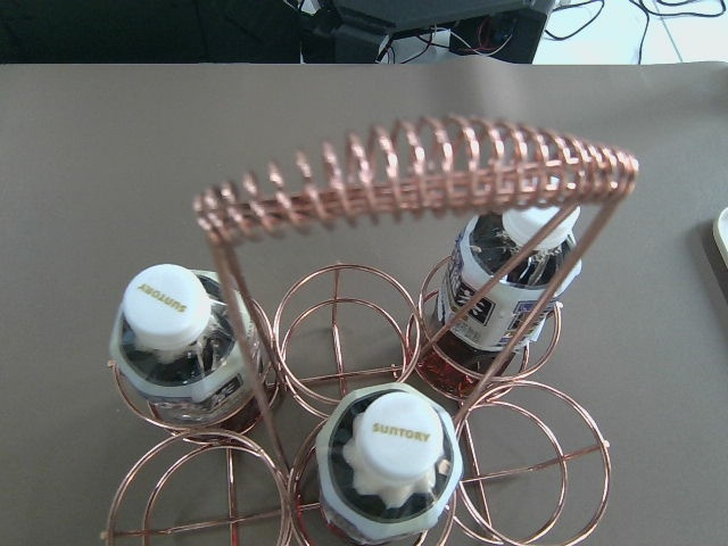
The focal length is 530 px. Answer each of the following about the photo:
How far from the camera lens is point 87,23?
22.53 inches

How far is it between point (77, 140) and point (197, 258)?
0.173 metres

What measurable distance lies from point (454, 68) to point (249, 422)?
1.372ft

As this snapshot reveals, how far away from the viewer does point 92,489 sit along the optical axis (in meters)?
0.366

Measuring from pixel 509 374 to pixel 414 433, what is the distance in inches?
9.36

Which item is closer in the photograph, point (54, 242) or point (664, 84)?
point (54, 242)

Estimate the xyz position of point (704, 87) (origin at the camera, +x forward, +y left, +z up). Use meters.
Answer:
(0.587, -0.379, 0.211)

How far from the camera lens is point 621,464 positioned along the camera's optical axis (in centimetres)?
40.2

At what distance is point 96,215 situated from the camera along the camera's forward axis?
18.04 inches

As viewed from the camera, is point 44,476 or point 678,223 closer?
point 44,476

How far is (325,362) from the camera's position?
419 mm

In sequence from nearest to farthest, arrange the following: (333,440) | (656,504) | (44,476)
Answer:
(333,440) < (44,476) < (656,504)

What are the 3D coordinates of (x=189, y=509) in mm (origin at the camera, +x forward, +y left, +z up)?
(366, 121, -161)

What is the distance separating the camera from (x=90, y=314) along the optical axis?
1.377 feet

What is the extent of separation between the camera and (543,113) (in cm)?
55.0

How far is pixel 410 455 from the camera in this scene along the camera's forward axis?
0.675 ft

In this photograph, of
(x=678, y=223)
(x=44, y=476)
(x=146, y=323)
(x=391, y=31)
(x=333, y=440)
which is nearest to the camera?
(x=146, y=323)

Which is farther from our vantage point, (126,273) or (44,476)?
(126,273)

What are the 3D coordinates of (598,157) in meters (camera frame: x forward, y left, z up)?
(0.121, -0.054, 0.027)

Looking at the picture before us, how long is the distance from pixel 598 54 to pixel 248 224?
80.0cm

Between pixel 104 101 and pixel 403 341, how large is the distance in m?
0.371

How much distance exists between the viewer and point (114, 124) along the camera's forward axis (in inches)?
19.75

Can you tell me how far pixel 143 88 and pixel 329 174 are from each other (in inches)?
19.25
